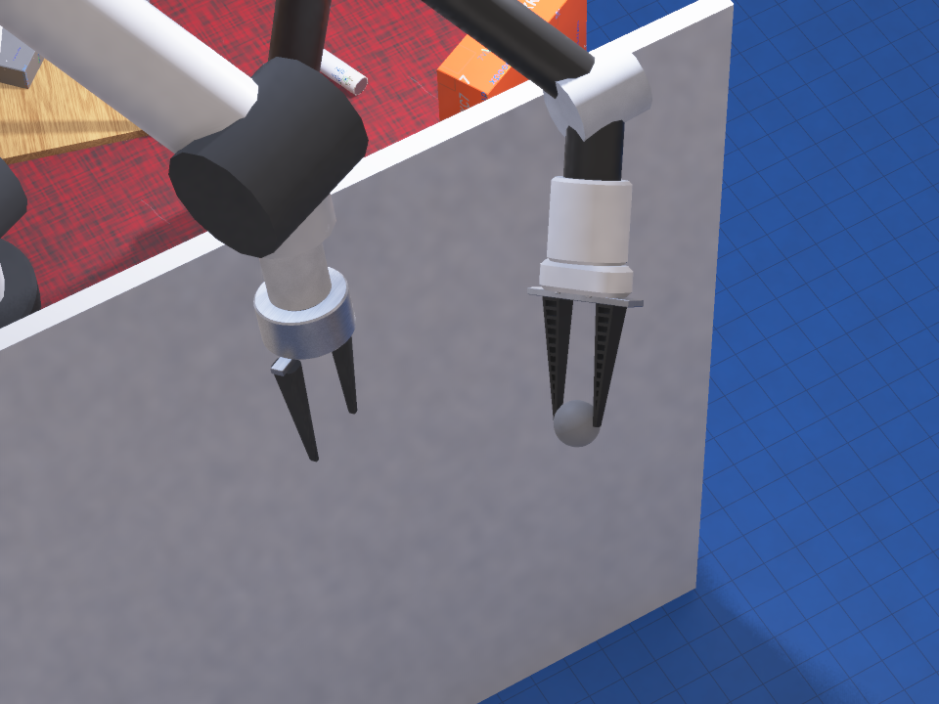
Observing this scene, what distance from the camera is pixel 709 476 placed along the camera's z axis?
3.747 m

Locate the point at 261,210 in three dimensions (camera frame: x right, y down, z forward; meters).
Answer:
(-0.161, -0.110, 2.437)

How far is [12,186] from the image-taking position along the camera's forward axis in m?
2.861

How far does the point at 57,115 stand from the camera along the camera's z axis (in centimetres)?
312.5

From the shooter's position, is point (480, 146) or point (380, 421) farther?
point (380, 421)

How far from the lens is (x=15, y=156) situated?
10.165 feet

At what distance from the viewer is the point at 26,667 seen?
3009 mm

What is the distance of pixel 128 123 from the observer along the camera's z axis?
3.117 m

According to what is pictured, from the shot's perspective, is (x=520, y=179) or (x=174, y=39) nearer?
(x=174, y=39)

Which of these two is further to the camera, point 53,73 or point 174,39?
point 53,73

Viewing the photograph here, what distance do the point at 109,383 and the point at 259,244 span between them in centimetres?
31.6

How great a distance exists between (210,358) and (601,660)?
96.9 cm

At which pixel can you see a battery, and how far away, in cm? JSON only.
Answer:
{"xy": [342, 73], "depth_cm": 313.5}

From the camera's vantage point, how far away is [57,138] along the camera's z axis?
3.109m

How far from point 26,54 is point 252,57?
0.743 feet

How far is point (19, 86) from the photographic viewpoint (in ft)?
10.321

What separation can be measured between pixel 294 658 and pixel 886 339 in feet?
3.158

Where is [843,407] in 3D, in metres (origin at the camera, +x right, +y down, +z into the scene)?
(0.453, 0.067, 3.798)
